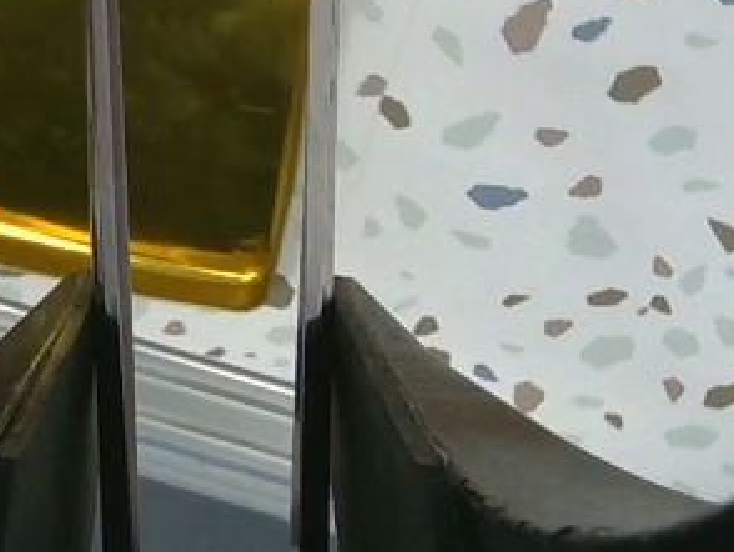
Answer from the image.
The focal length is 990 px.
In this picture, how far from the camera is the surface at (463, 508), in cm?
6.9 cm
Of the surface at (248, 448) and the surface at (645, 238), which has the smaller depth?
the surface at (645, 238)
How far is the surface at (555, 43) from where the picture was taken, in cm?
30.9 cm
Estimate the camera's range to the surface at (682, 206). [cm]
34.6 cm
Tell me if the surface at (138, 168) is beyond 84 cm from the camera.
nope
